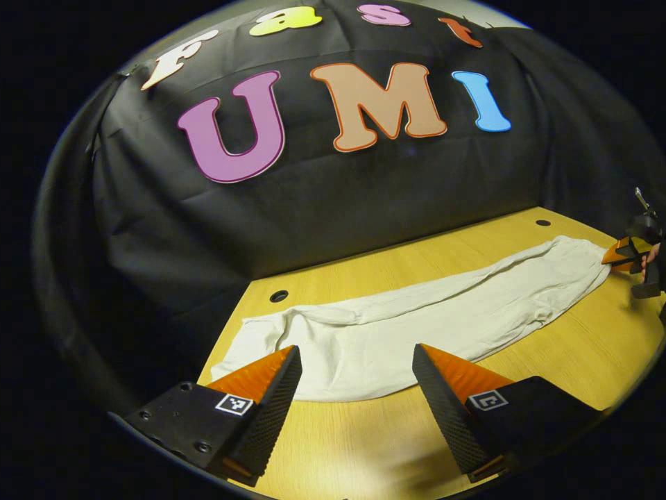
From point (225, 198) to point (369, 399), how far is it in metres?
0.58

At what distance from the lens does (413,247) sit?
596 mm

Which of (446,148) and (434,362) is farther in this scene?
(446,148)

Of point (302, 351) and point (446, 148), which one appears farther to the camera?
point (446, 148)

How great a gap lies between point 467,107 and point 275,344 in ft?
2.80

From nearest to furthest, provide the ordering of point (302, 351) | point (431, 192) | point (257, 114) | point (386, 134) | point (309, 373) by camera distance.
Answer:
point (309, 373)
point (302, 351)
point (257, 114)
point (386, 134)
point (431, 192)

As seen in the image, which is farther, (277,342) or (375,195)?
(375,195)

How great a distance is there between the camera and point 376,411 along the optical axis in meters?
0.19

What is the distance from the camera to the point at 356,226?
604mm

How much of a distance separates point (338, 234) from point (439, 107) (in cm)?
51.6

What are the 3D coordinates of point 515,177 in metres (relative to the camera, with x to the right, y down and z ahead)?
(0.642, -0.305, 0.554)

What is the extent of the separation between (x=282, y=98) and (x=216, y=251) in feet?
1.66

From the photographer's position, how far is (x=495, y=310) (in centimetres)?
26.1

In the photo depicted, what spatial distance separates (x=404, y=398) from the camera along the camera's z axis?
0.19 metres

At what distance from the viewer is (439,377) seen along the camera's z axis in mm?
87

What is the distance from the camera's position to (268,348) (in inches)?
13.76

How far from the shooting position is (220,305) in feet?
2.14

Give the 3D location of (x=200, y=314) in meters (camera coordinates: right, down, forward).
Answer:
(-0.452, 0.240, 0.622)

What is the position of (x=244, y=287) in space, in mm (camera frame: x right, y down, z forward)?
(-292, 138, 679)

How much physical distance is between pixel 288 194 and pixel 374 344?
17.11 inches

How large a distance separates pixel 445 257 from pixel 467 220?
9.76 inches

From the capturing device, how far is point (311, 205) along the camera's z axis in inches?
22.07

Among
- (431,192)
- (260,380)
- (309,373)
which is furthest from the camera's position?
(431,192)
